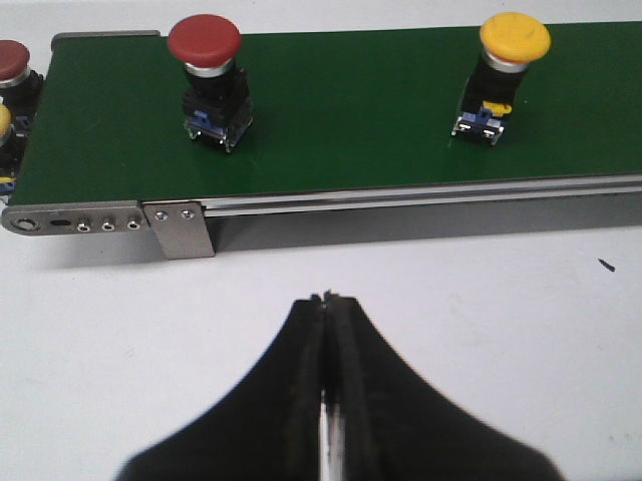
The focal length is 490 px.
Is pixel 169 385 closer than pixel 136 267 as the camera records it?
Yes

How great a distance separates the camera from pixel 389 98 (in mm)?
346

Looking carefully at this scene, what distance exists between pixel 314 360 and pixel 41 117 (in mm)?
309

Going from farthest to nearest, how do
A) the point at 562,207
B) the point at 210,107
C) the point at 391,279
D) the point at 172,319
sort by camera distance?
the point at 562,207 → the point at 391,279 → the point at 172,319 → the point at 210,107

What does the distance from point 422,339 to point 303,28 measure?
12.71 inches

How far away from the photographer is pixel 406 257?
360 mm

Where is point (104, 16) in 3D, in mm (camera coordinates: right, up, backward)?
(-210, 196, -480)

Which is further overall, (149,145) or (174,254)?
(174,254)

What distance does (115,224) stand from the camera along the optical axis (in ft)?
0.98

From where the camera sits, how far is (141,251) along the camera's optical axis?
1.156 ft

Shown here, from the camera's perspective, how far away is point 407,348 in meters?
0.32

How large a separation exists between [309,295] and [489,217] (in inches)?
6.05

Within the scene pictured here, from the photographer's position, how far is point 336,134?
0.33 metres

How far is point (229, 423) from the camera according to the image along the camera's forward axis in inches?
2.63

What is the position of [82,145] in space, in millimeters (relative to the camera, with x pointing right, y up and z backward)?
(-151, 46, -313)

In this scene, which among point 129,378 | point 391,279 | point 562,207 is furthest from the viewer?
point 562,207

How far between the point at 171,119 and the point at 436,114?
0.18m

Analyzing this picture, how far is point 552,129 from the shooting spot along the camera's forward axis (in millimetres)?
334

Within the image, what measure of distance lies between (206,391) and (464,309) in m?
0.18

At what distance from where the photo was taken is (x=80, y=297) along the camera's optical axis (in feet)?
1.09

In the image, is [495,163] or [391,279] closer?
[495,163]

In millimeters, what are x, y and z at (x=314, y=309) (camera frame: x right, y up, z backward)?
(-2, -21, -112)

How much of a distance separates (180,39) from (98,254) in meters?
0.17
